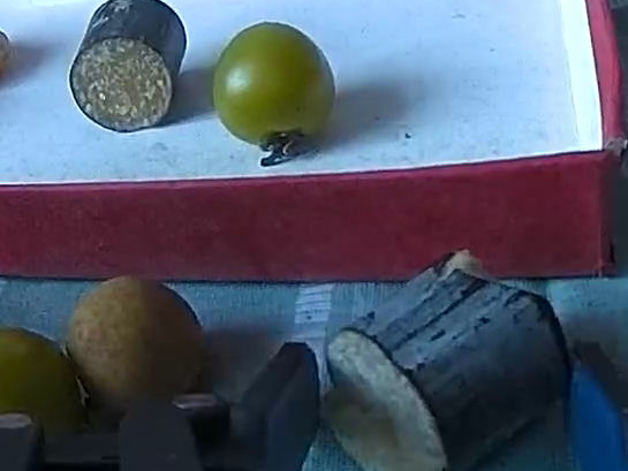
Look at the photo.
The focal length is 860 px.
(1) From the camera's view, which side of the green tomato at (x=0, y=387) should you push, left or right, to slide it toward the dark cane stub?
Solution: left
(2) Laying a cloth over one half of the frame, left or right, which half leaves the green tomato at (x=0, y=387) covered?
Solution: left
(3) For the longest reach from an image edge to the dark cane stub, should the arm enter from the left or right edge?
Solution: left
